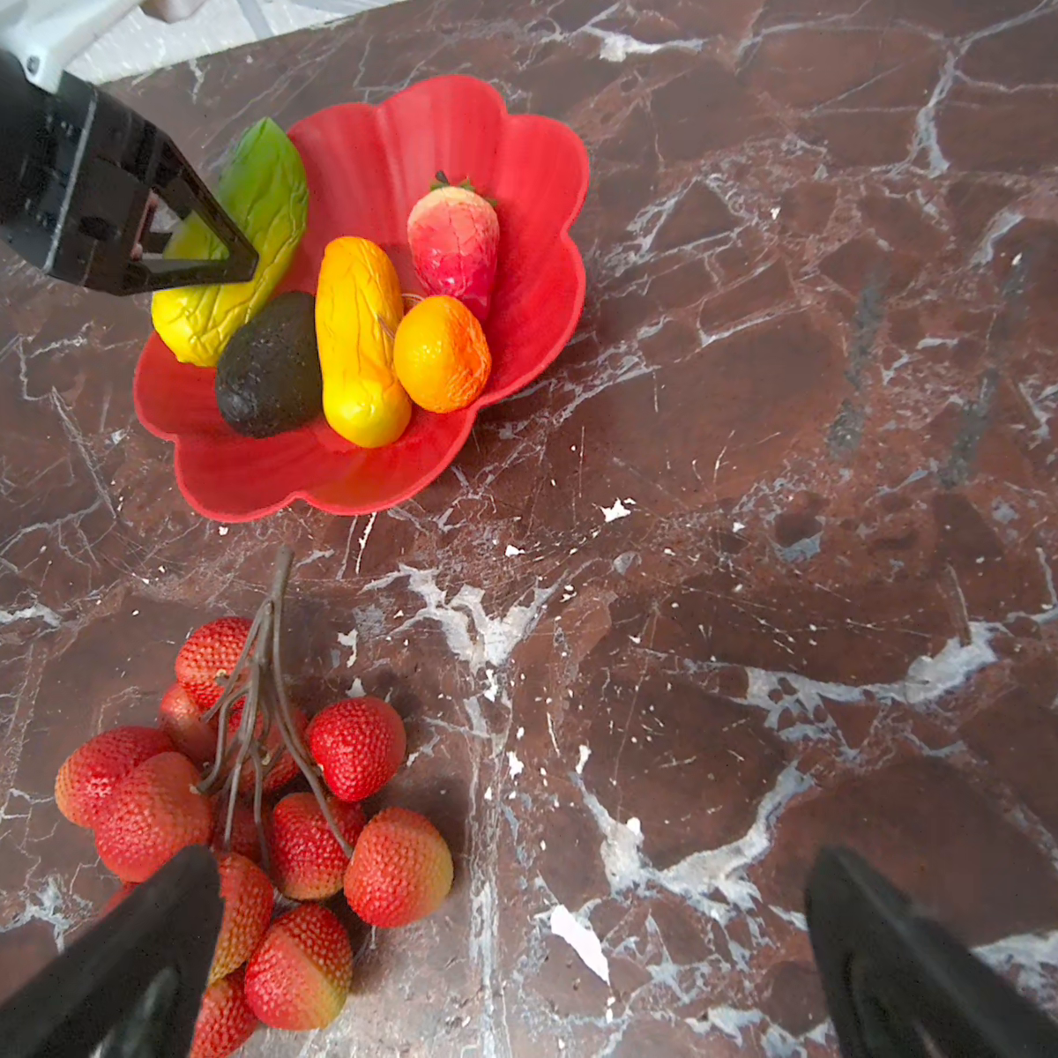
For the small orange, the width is 46 mm.
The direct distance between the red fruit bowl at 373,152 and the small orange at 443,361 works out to 166 mm.
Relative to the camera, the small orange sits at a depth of 272 mm.
